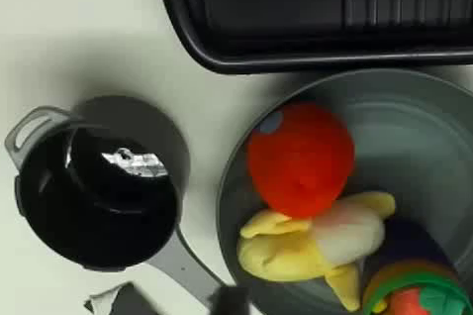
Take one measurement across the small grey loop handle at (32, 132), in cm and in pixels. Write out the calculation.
Real size ≈ 4.8 cm
Endpoints: (9, 155), (57, 109)
Size in pixels = √((57 - 9)² + (155 - 109)²) = 66 px
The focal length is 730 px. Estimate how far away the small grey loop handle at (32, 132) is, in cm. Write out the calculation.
Distance from the camera = focal length × real size / size in pixels = 730 × 4.8 / 66 = 53.1 cm
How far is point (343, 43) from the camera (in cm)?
52.5
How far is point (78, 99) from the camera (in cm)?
55.9
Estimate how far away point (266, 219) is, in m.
0.541
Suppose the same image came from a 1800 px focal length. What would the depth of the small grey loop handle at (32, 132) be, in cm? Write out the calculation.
Distance from the camera = focal length × real size / size in pixels = 1800 × 4.8 / 66 = 130.9 cm
